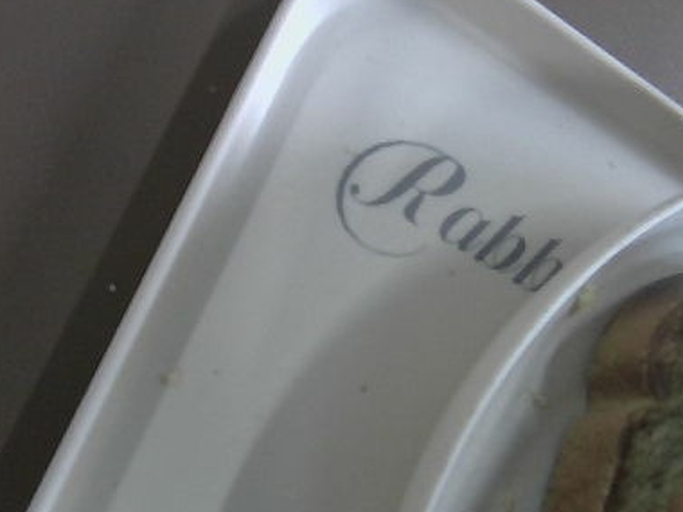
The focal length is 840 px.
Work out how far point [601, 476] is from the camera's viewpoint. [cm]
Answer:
17.3 cm.
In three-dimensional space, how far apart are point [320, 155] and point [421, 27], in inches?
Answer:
1.5 in.
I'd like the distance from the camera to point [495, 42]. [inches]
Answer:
7.5 in.
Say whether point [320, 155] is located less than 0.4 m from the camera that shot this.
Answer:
Yes.
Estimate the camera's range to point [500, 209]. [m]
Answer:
0.192 m.
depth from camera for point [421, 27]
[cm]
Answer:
18.5 cm.
